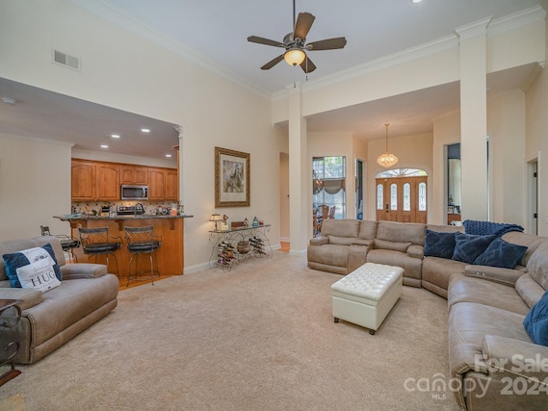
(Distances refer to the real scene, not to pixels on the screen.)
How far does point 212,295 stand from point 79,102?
10.8ft

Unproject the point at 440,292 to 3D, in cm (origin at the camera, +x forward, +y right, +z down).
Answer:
(332, 219, 115)

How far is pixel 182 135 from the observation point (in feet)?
14.7

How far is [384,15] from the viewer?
12.3ft

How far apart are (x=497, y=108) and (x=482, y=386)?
19.4 feet

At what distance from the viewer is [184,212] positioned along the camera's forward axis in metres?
4.50

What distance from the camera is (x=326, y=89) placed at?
5.72 meters

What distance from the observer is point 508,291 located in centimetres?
246

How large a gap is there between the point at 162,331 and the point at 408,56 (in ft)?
19.6

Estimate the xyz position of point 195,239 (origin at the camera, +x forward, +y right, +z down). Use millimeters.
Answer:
(4716, -1552, 658)

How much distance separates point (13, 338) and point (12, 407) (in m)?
0.59

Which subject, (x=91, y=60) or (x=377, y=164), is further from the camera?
(x=377, y=164)

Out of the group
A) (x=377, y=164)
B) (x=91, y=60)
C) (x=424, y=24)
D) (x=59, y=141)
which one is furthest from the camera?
(x=377, y=164)

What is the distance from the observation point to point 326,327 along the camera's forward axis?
2.57m

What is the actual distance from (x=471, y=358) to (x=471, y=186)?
12.3 ft

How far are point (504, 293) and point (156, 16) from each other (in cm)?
554

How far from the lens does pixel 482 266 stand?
2984 millimetres

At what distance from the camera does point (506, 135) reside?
5.00 meters

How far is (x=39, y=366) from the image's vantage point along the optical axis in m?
1.92

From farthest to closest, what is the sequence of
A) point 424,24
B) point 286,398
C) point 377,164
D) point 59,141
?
point 377,164
point 59,141
point 424,24
point 286,398

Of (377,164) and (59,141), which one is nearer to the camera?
(59,141)

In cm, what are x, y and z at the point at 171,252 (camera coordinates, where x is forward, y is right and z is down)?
(447, -190, 88)
